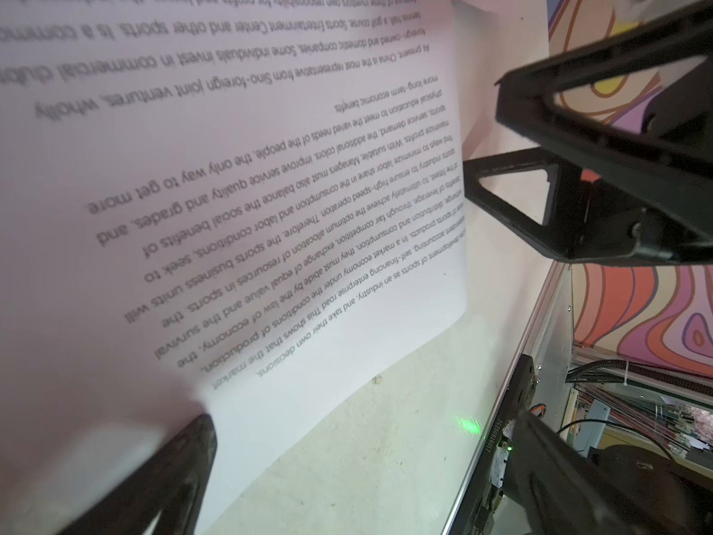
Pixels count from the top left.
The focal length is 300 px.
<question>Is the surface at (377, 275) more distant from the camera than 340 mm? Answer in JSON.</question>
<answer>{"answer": false}</answer>
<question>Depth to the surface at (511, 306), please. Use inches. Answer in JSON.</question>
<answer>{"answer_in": 11.6}</answer>
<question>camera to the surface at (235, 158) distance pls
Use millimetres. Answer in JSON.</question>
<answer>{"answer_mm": 92}</answer>
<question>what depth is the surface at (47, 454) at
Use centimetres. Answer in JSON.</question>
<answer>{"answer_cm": 7.3}</answer>
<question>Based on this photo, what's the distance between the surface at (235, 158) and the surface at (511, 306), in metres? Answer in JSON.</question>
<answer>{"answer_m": 0.286}</answer>
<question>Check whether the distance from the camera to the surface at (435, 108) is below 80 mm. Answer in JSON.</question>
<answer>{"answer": false}</answer>
